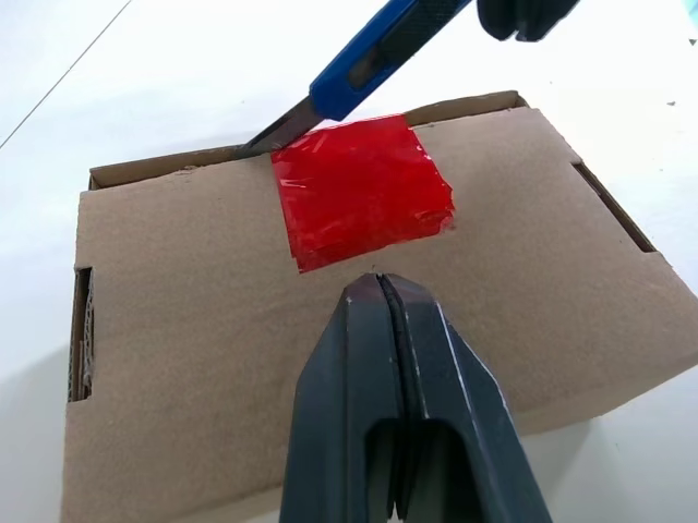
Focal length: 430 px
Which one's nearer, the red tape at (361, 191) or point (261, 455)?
Point (261, 455) is the nearer one.
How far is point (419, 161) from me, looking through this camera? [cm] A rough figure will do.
Estimated at 13 cm.
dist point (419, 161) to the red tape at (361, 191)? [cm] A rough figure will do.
I'd say 2 cm.
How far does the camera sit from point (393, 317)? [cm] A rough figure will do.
Depth: 8 cm.
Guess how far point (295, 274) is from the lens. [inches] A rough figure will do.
4 in, roughly.
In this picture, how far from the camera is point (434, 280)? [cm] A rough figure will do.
Roughly 11 cm.
